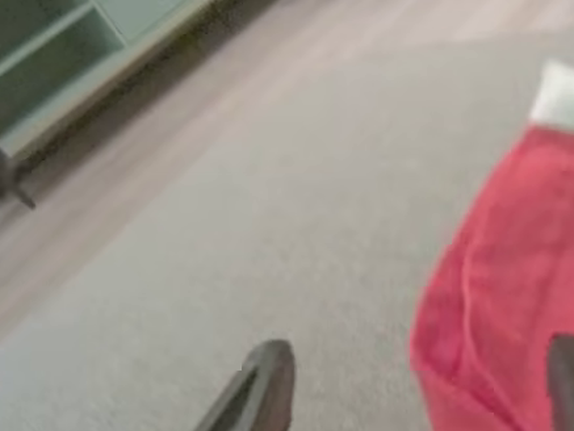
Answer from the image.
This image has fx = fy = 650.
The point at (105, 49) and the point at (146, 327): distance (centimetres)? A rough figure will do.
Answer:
204cm
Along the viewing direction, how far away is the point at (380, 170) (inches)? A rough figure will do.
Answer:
14in
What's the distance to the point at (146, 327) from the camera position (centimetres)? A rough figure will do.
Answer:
36cm
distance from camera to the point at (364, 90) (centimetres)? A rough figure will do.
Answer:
46cm
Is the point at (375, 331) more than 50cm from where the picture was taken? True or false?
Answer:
false
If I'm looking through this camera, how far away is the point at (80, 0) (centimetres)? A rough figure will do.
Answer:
216cm
